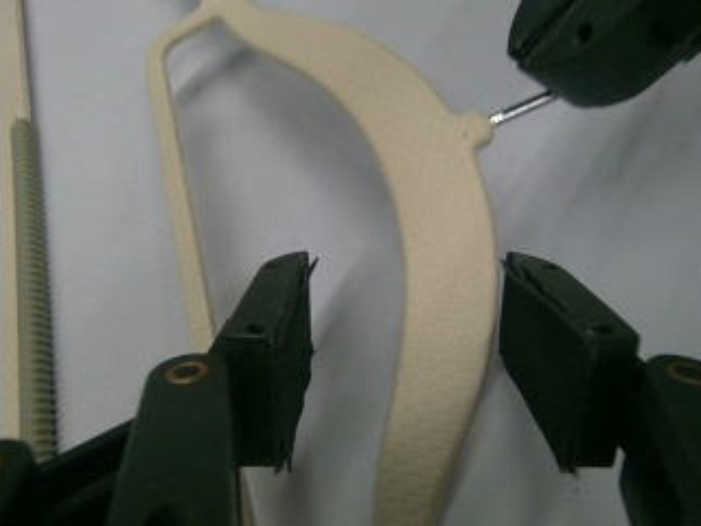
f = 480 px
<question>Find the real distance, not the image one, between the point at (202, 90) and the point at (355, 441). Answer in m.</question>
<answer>0.113</answer>
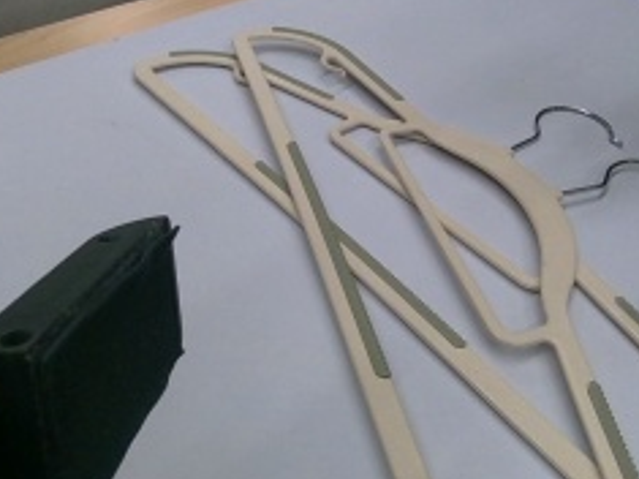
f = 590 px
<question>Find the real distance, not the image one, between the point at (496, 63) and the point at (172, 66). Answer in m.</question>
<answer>0.223</answer>
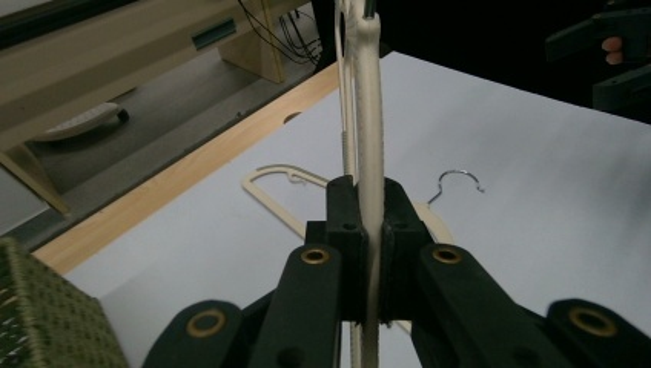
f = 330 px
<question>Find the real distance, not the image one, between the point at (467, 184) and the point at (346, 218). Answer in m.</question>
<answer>0.365</answer>
